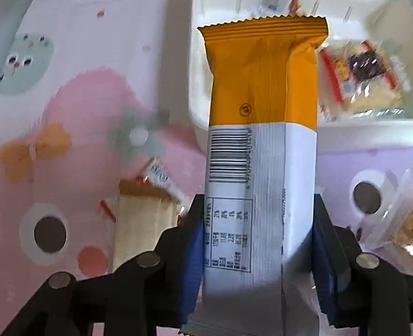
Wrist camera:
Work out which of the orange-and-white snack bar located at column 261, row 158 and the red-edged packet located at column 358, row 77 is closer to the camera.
orange-and-white snack bar

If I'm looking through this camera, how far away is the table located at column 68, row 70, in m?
0.367

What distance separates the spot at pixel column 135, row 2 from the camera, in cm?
41.3

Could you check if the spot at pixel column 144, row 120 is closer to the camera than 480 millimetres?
Yes.

